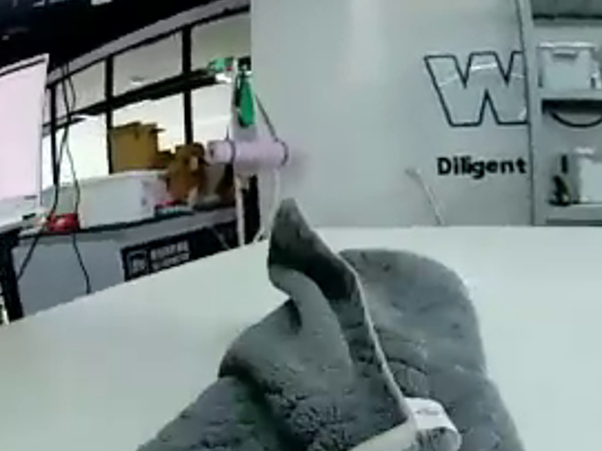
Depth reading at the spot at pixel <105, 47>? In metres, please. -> Maybe 4.33 metres.
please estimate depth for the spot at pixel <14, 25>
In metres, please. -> Around 0.58 metres.
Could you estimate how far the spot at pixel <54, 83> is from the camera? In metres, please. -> Somewhere near 4.72 metres.
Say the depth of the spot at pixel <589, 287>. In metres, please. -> 0.46 metres.
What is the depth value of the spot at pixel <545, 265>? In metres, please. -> Looks like 0.59 metres.
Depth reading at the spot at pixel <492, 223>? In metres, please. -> The depth is 2.56 metres.
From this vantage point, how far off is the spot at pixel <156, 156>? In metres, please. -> 2.89 metres.
